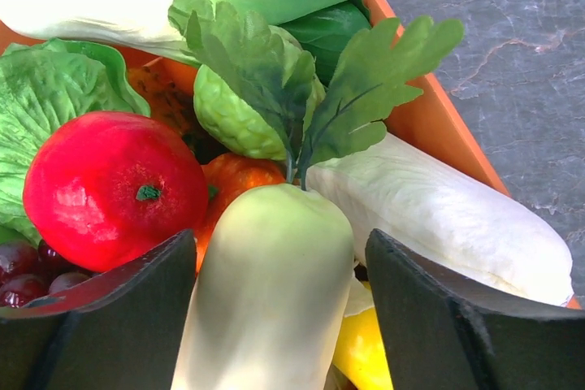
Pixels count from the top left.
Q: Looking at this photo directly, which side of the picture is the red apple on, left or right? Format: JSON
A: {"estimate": "left"}
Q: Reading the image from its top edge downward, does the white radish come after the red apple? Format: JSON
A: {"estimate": "yes"}
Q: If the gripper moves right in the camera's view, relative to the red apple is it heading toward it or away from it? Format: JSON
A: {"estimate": "away from it"}
